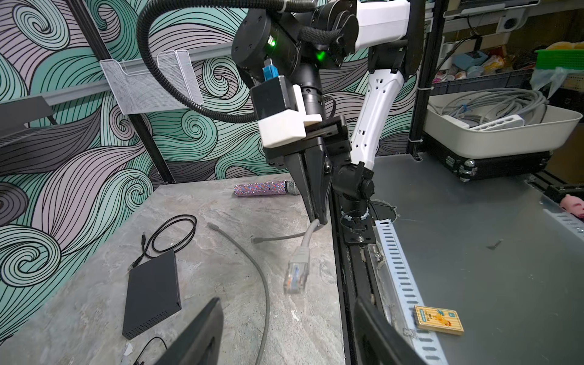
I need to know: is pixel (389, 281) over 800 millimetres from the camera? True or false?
False
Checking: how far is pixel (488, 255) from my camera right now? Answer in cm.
40.9 centimetres
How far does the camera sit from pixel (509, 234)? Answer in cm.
43.9 centimetres
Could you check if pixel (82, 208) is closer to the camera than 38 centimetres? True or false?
False
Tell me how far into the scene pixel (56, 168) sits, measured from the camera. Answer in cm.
56.8 centimetres
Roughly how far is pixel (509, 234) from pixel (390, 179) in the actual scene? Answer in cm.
28.6 centimetres
